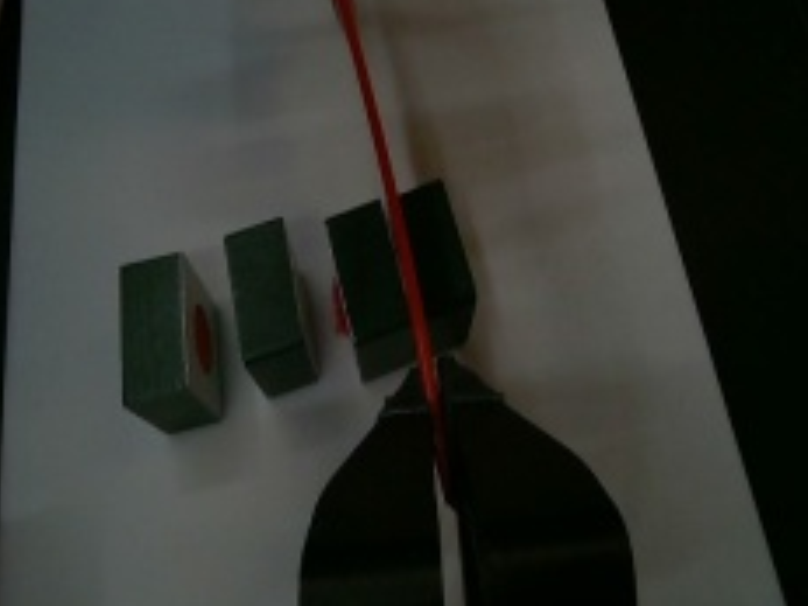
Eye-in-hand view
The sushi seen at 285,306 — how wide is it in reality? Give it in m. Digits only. 0.022
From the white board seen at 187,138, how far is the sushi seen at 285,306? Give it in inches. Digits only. 3.8
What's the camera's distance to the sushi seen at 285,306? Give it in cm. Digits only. 17.2
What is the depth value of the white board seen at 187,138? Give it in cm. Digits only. 22.8
